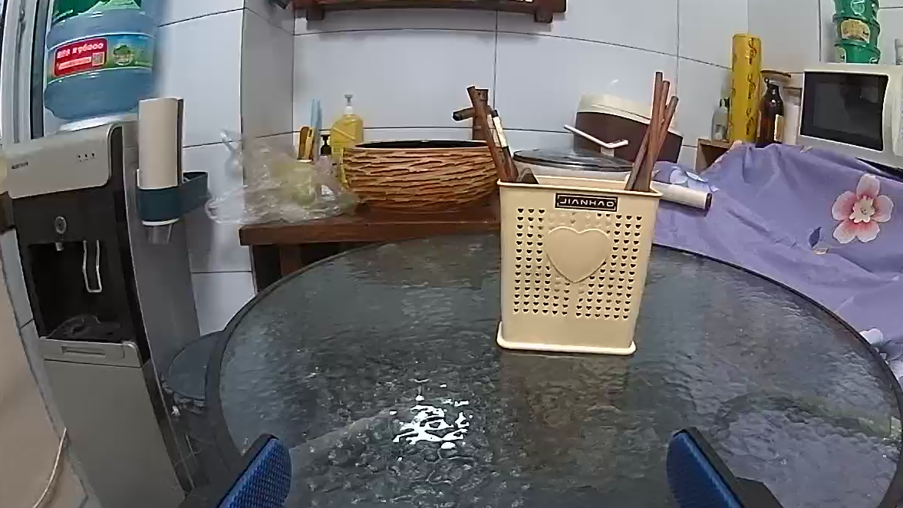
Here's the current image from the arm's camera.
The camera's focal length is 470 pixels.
Someone wants to drag the cream perforated utensil holder at x=577, y=249 to the purple flowered cloth at x=854, y=238. Do they drag it right or left in the picture? Return JSON.
Answer: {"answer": "right"}
If someone dragged the cream perforated utensil holder at x=577, y=249 to the woven basket at x=410, y=176, would that drag bring the object closer to the camera or farther from it? Return JSON.
Answer: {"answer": "farther"}
The purple flowered cloth at x=854, y=238 stays put; to reach it, must the cream perforated utensil holder at x=577, y=249 move farther from the camera or closer to it? Return JSON.
Answer: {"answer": "farther"}
